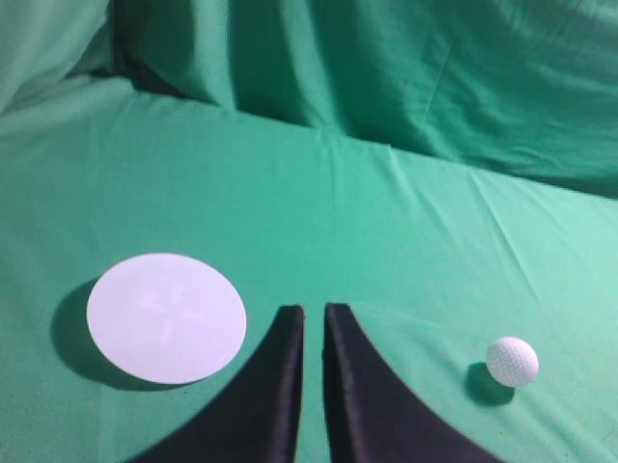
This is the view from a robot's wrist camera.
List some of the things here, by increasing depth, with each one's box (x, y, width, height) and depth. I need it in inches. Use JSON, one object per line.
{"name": "white plate", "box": [87, 254, 159, 130], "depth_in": 14.3}
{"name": "white ball", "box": [487, 337, 52, 50], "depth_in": 15.1}

